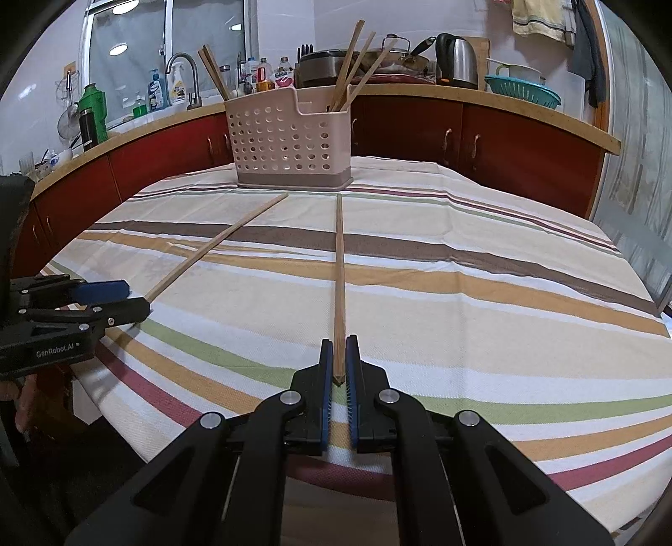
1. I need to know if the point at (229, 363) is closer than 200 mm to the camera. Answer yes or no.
Yes.
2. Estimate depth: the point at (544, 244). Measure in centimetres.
The point at (544, 244) sits about 21.7 cm away.
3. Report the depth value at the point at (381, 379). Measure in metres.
Its depth is about 0.093 m.
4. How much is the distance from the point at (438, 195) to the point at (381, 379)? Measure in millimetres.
I get 283 mm.
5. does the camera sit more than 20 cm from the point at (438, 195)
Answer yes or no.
Yes.
